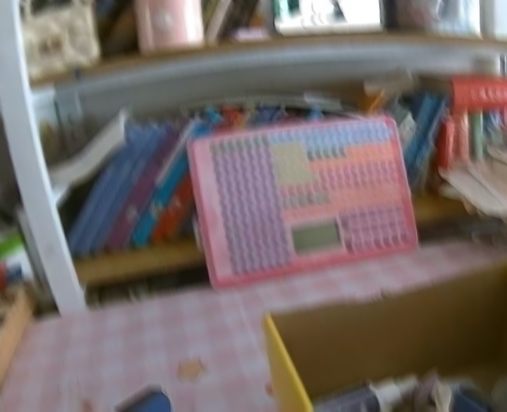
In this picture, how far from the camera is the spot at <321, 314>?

It's roughly 0.333 m from the lens.

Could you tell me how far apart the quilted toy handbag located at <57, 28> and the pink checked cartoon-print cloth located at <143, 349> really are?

About 0.421 m.

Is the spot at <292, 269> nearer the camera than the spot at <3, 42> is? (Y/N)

N

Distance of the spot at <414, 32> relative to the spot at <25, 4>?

About 0.553 m, straight-line.

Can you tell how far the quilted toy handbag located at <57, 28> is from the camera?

Maybe 0.522 m.

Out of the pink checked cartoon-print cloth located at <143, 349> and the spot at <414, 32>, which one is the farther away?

The spot at <414, 32>.

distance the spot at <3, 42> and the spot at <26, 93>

It's about 0.080 m.

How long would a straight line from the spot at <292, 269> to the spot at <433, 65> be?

Estimated: 0.540 m.

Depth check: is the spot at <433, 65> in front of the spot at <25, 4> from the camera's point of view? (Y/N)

N

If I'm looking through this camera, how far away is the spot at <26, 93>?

0.523 m or so.

